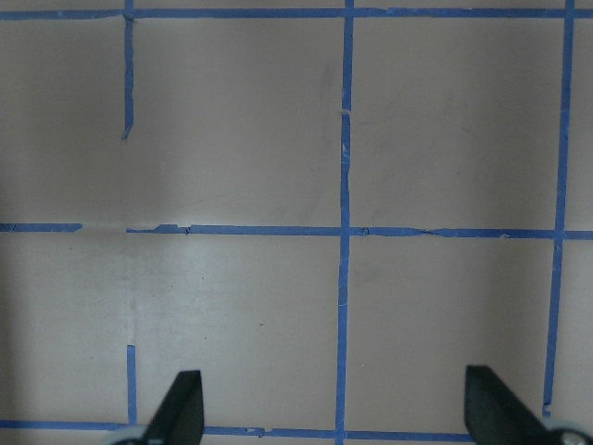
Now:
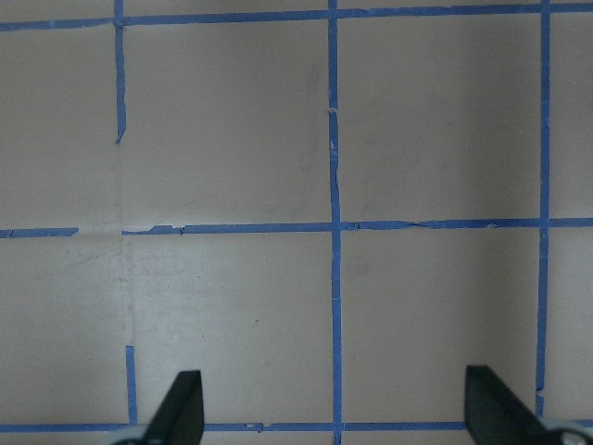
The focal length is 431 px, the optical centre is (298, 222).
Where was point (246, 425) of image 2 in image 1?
[246, 430]
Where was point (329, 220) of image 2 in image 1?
[338, 224]
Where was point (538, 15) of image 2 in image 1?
[562, 20]
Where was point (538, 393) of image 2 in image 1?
[546, 407]
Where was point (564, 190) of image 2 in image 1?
[581, 202]
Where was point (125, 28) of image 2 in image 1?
[135, 20]
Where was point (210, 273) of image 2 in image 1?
[215, 274]
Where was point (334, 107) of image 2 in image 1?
[348, 108]
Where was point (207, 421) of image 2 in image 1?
[207, 424]
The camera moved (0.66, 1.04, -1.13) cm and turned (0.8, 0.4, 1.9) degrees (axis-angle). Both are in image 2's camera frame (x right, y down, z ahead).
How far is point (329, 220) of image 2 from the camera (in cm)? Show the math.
Match in image 1: (338, 224)
Lens distortion: small
Corrected for the turn = (338, 224) rotated by (-0.8, -0.4, -1.9) degrees = (335, 229)
Parallax in y = 229 - 220 = 9 px, too small to triangulate
Depth by eye ≈ 49.9 cm
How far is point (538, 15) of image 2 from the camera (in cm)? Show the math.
Match in image 1: (562, 20)
Lens distortion: small
Corrected for the turn = (562, 20) rotated by (-0.8, -0.4, -1.9) degrees = (550, 20)
Parallax in x = 550 - 538 = 12 px
Pixels from centre = 550 - 298 = 252 px
Depth = (focal length · move right - pixels from centre · move ahead) / parallax = (431 · 0.66 - 252 · (-1.13)) / 12 = (284.46 - (-284.76)) / 12 = 569.22 / 12 = 47.4 cm
